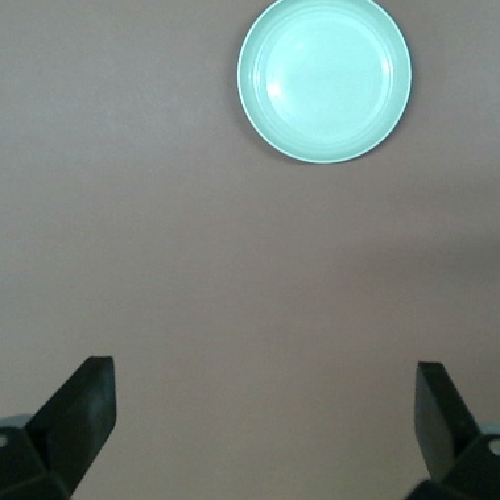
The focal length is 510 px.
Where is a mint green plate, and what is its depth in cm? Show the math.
Location: (325, 63)
Opposite edges: (238, 75), (410, 75)
Span in the image = 410 − 238 = 172 px
Real span ≈ 19.9 cm
Depth = focal length × real span / span in the image = 510 × 19.9 / 172 = 59.0 cm
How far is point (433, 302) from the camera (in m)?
0.64
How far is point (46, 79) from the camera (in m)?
0.61
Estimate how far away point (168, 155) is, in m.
0.62
